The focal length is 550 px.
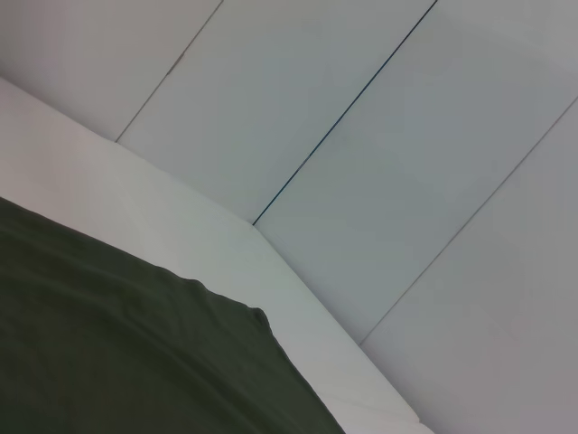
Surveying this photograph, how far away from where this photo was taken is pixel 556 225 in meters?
0.912

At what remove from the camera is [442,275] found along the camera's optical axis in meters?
0.993

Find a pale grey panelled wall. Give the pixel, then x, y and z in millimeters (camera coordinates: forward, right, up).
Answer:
(379, 117), at (1179, 206, 221)

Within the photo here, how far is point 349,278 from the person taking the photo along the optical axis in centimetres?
109.5

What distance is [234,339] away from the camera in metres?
0.582

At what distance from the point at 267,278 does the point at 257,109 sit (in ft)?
1.198

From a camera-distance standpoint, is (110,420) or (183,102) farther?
(183,102)

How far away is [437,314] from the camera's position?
3.186 feet

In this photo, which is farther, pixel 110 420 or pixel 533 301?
pixel 533 301

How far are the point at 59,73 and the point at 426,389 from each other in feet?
2.579

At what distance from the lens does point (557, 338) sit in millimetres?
848

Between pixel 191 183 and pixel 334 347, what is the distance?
1.505 ft

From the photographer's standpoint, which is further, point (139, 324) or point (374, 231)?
point (374, 231)

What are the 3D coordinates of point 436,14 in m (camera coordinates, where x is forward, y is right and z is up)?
(1.181, 0.326, 0.439)

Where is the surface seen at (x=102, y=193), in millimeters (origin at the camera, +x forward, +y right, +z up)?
(699, -228, 36)

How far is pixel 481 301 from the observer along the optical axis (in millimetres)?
935

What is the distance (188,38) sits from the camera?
3.131ft

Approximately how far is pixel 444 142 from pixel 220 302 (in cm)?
63.5
